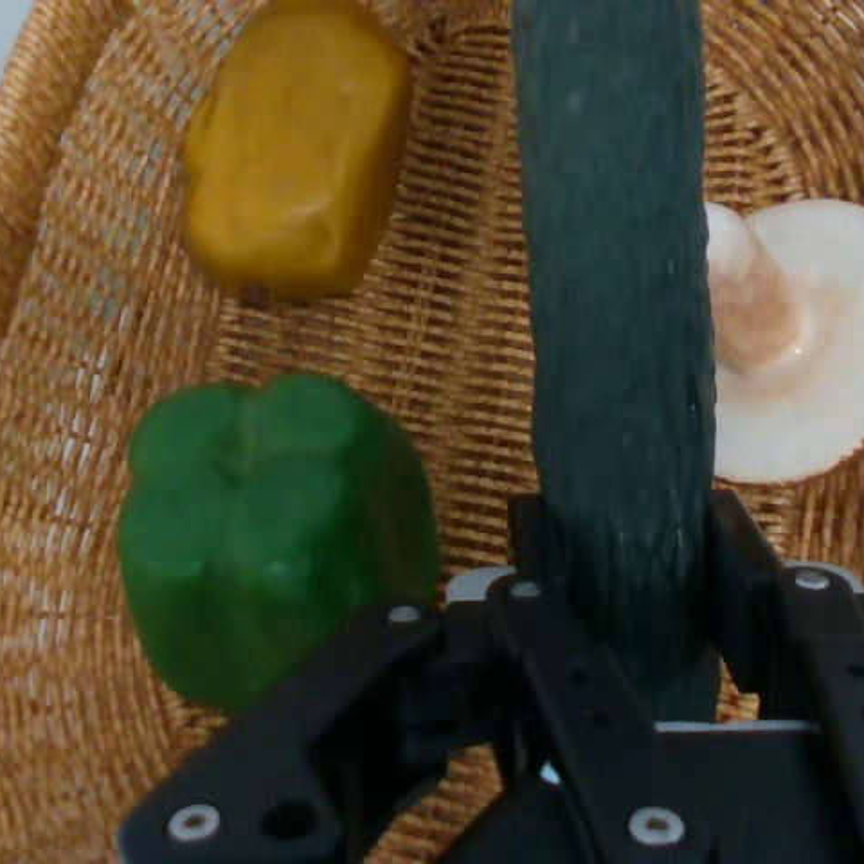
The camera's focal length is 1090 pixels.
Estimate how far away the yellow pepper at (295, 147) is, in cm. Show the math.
Real span ~ 5.8 cm
Edges: (188, 131), (399, 163)
Apparent span = sqrt((399 - 188)**2 + (163 - 131)**2) = 213 px
Depth = focal length * real span / apparent span = 1090 * 5.8 / 213 = 29.7 cm
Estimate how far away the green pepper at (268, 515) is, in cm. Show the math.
Real span ~ 7.1 cm
Edges: (128, 598), (407, 435)
Apparent span = sqrt((407 - 128)**2 + (598 - 435)**2) = 323 px
Depth = focal length * real span / apparent span = 1090 * 7.1 / 323 = 24.0 cm
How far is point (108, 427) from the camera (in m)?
0.313
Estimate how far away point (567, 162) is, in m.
0.166
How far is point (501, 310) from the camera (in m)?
0.318
